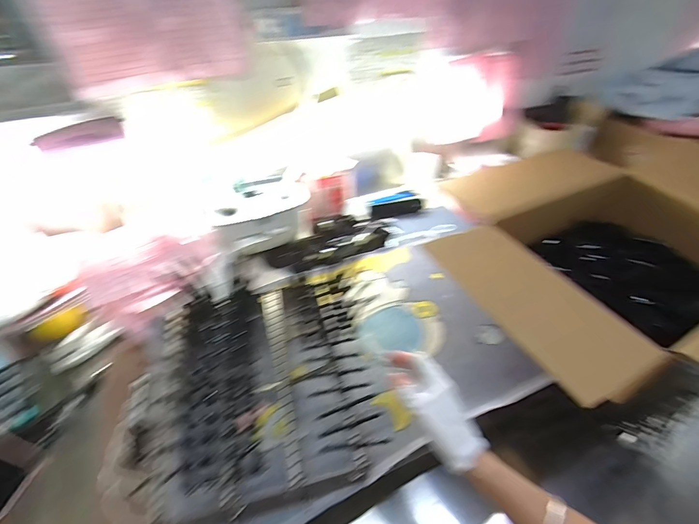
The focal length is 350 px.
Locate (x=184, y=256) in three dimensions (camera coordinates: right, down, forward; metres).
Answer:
(-0.308, -0.010, 0.660)

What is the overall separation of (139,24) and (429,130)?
2.335 ft

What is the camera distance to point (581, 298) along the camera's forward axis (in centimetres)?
49.9

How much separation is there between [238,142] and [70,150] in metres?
0.297

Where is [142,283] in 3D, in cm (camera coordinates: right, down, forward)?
(-35.5, 3.6, 60.4)

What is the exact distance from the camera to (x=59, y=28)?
0.554 metres

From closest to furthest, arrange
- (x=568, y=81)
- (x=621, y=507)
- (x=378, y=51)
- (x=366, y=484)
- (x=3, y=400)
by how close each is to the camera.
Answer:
(x=366, y=484)
(x=3, y=400)
(x=621, y=507)
(x=378, y=51)
(x=568, y=81)

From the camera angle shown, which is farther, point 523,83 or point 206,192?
point 523,83

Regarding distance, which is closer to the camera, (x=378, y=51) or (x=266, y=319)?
(x=266, y=319)

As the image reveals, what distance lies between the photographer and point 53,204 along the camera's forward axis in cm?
66.5

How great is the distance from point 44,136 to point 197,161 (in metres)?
0.247

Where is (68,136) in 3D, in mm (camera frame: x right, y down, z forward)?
(-502, -224, 630)

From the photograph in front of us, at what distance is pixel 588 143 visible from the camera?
3.410 ft

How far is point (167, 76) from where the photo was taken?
2.097ft

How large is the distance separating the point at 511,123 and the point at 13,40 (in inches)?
43.22

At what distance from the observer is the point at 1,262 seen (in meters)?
0.622

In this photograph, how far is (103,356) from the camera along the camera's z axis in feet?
1.905

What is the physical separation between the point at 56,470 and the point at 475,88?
1.211 m

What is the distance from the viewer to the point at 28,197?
25.09 inches

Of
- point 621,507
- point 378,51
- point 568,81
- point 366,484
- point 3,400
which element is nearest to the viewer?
point 366,484

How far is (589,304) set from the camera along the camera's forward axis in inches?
19.40

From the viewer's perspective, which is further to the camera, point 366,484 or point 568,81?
point 568,81

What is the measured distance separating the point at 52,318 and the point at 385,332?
0.557m
